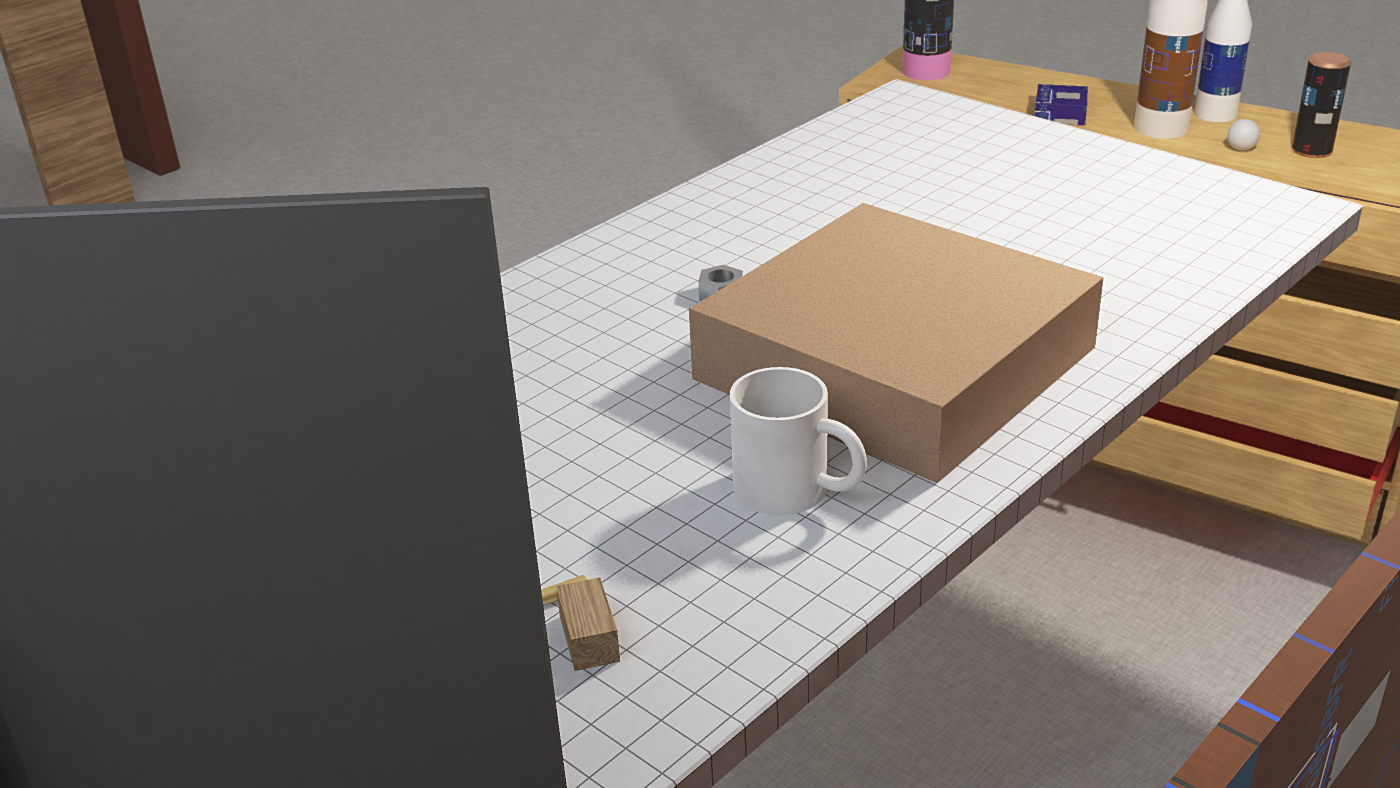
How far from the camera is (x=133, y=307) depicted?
0.54 metres

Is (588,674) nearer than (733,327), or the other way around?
(588,674)

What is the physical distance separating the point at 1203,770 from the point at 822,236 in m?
0.72

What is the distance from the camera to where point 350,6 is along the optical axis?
4524 mm

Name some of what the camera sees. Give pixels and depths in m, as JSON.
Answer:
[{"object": "block", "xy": [588, 624], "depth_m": 0.946}]

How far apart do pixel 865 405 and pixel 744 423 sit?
0.12 meters

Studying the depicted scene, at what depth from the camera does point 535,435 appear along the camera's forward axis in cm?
117.6

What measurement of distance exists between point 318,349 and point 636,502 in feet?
1.84

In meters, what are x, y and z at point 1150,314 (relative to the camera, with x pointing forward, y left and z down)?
(1.294, -0.393, -0.069)

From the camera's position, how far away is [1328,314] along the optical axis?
6.349ft

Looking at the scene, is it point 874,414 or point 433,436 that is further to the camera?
point 874,414

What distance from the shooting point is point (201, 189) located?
3.44 m

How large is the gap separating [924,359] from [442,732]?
0.57 metres

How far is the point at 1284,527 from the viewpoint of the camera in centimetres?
223.7

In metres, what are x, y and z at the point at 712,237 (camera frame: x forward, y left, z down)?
(1.453, -0.012, -0.153)

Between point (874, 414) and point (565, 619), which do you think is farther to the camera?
point (874, 414)

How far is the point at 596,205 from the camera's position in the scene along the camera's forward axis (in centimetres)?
327.7

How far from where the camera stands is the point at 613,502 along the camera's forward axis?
1.10 m
